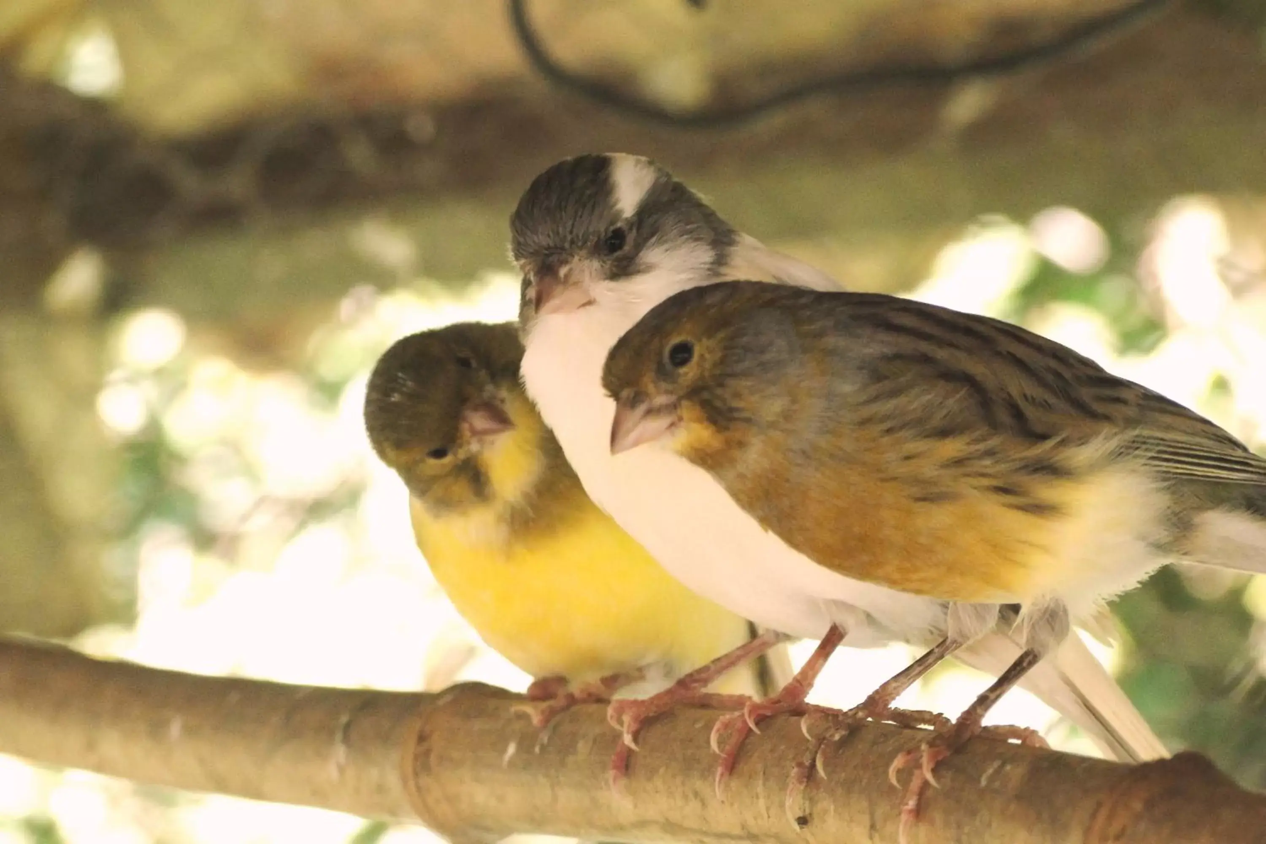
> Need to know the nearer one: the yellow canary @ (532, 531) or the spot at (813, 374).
The spot at (813, 374) is closest.
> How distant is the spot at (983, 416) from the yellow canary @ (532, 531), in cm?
Estimated: 7.8 cm.
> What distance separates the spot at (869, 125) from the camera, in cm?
Close to 38.3 cm.
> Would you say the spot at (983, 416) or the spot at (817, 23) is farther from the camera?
The spot at (817, 23), it's more distant.
